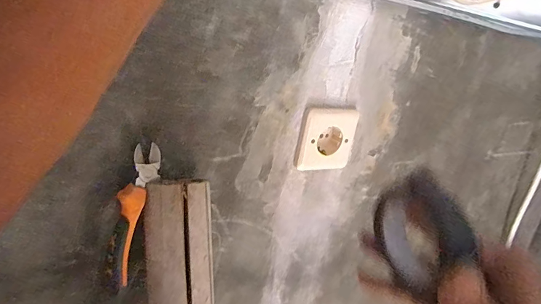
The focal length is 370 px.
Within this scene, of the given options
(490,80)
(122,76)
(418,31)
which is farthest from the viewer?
(490,80)

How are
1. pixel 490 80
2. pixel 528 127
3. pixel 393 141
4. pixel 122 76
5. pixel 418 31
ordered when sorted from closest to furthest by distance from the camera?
pixel 122 76 → pixel 418 31 → pixel 393 141 → pixel 490 80 → pixel 528 127

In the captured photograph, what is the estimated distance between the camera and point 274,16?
367 millimetres

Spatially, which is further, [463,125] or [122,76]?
[463,125]

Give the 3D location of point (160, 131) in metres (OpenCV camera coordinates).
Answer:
(-0.111, -0.021, 0.353)

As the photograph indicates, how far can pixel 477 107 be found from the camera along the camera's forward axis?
0.601m

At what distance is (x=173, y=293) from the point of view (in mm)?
343

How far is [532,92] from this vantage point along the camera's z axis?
2.148 ft

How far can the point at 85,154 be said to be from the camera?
1.075 feet

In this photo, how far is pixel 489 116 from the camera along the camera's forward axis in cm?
62.6

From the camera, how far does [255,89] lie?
0.389 m

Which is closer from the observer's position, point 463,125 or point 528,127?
point 463,125

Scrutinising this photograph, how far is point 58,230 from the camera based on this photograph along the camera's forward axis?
0.340 meters

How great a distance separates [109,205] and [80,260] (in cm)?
6.6

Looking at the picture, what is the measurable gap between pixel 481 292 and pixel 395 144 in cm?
35.1

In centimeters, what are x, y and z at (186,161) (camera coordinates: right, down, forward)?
(-9.0, 1.0, 38.2)

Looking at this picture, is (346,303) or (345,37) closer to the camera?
(345,37)

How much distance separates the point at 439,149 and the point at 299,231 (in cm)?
25.4

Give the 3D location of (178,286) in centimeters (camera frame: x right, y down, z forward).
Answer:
(-8.8, 12.6, 34.2)

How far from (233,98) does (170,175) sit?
10.6 cm

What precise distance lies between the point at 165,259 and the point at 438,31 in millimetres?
434

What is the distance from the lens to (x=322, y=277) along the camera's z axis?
0.577 metres

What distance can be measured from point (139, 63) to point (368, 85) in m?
0.286
